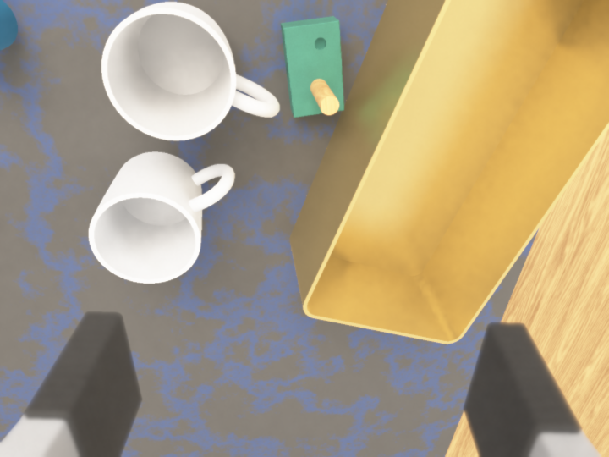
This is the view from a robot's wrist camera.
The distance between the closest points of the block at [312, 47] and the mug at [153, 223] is 6.3 cm.
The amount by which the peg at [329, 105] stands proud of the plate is 4.7 cm.
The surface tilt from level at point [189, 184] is 88 degrees.
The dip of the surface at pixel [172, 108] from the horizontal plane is 85 degrees.
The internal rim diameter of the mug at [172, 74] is 7.4 cm.
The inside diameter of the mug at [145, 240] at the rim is 7.2 cm.
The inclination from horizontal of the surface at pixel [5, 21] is 90 degrees.
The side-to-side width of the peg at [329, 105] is 1.3 cm.
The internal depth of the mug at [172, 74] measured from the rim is 7.6 cm.
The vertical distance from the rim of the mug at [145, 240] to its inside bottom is 7.7 cm.
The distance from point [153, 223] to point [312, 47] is 20.8 cm.
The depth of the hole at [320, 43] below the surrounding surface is 0.4 cm.
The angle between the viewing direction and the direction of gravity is 33 degrees.
